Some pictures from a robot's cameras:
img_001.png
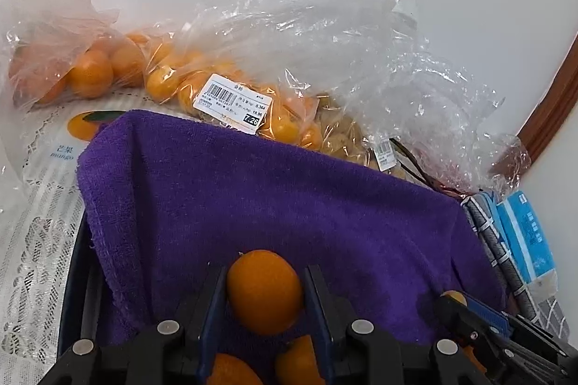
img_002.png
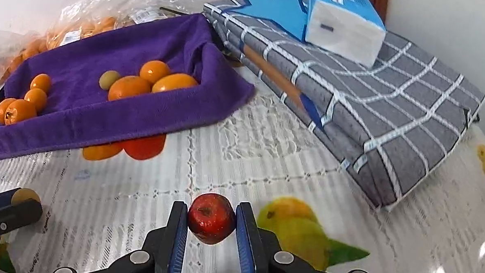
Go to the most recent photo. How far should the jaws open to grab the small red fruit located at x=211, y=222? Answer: 2.2 centimetres
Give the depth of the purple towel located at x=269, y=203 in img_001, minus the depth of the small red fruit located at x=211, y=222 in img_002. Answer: 7.9 centimetres
